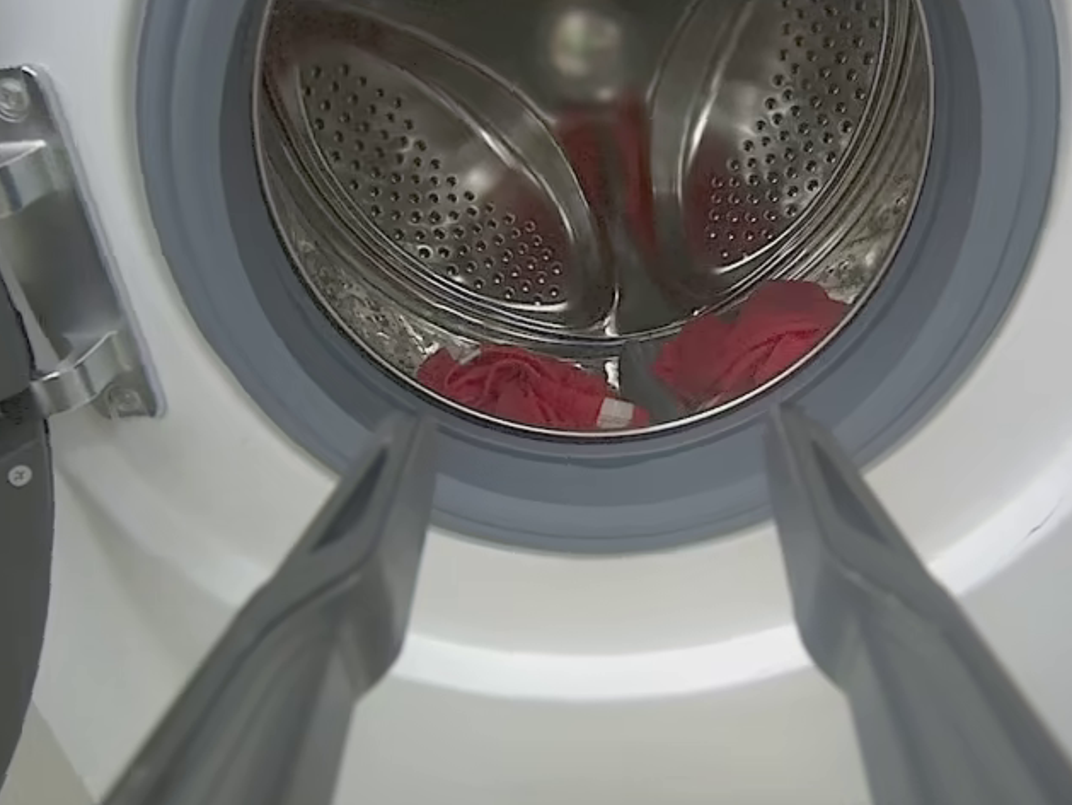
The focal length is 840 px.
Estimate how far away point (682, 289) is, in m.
0.782
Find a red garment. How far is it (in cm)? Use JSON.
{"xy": [520, 386], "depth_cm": 63.6}
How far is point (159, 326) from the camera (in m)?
0.343
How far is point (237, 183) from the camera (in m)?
0.329
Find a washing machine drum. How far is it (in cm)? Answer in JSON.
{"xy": [595, 104], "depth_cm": 69.1}
